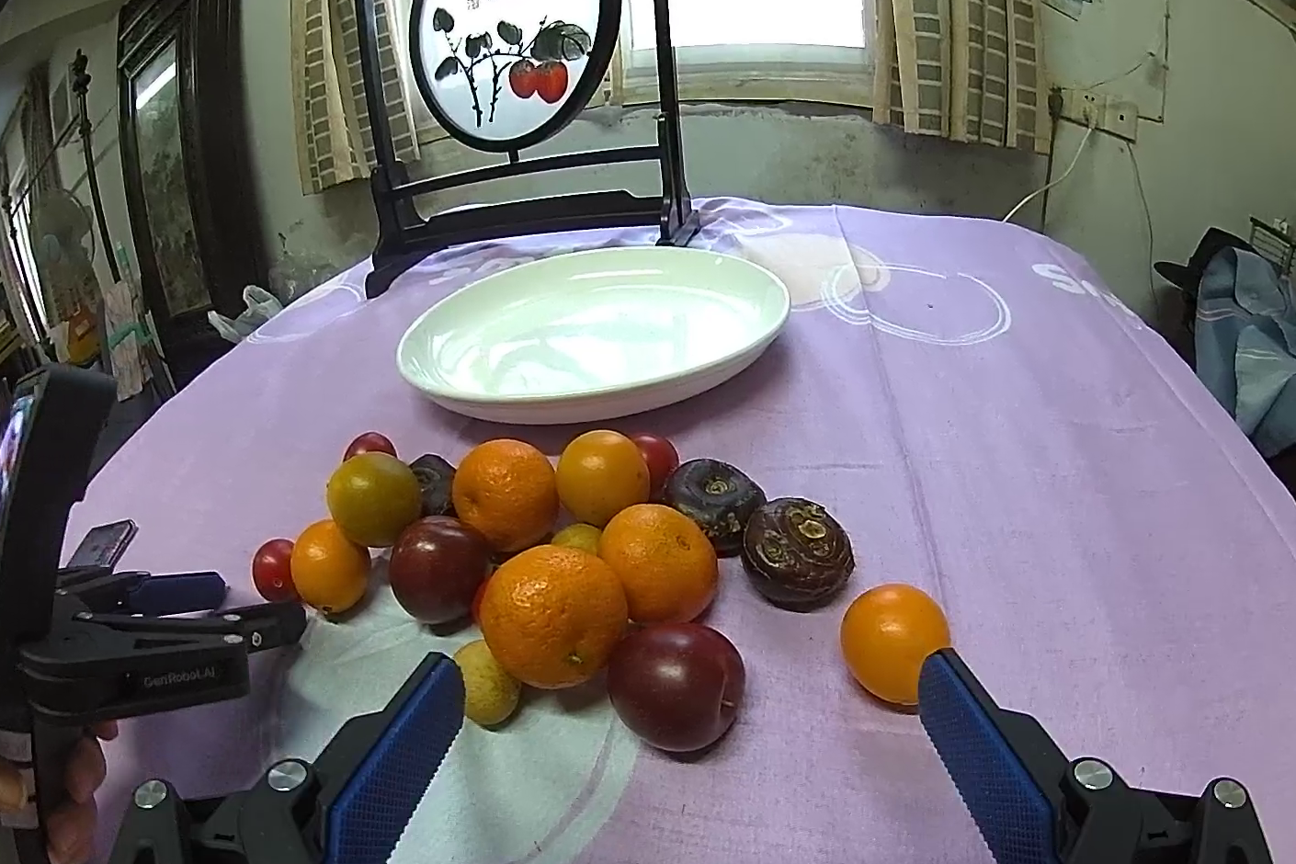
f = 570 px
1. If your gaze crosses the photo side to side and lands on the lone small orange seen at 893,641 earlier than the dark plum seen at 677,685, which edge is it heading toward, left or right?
left
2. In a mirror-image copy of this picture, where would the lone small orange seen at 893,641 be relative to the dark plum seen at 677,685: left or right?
left
